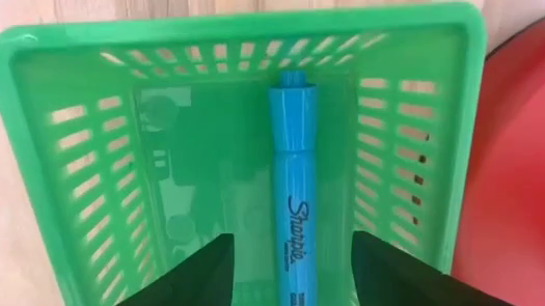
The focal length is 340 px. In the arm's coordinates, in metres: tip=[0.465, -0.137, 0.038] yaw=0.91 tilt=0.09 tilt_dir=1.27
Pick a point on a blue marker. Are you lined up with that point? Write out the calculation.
Blue marker: at (294, 209)
Spot straight below the gripper: (284, 216)
Offset right in the picture: about 0.004 m
Offset up in the picture: about 0.003 m
Picture right, in the arm's axes = (cos(yaw), sin(yaw)) = (cos(0.91), sin(0.91)) = (0.614, 0.790)
Picture up, in the arm's axes = (-sin(yaw), cos(yaw)) = (-0.790, 0.614)
Move = offset right * picture right + offset up * picture up = 0.004 * (0.614, 0.790) + 0.003 * (-0.790, 0.614) = (0.000, 0.005) m
Goal = tip + move = (0.465, -0.137) + (0.000, 0.005) = (0.465, -0.132) m
Length of the move = sqrt(0.000^2 + 0.005^2) = 0.005 m
Lined up (within 0.02 m)? 0.005 < 0.02, so yes
